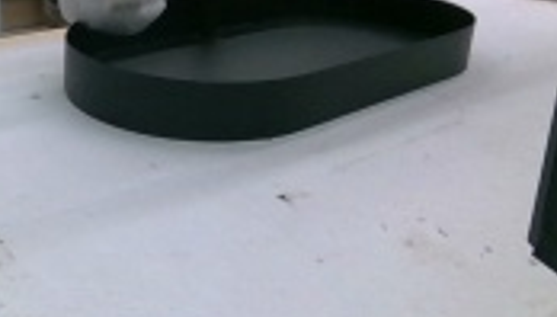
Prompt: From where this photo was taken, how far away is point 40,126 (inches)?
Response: about 12.9 in

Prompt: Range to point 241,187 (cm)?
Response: about 29.5 cm

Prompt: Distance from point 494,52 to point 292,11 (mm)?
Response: about 146 mm

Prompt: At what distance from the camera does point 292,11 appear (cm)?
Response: about 55.1 cm

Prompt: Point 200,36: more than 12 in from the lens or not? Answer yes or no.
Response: yes

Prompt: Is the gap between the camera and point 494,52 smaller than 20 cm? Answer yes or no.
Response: no

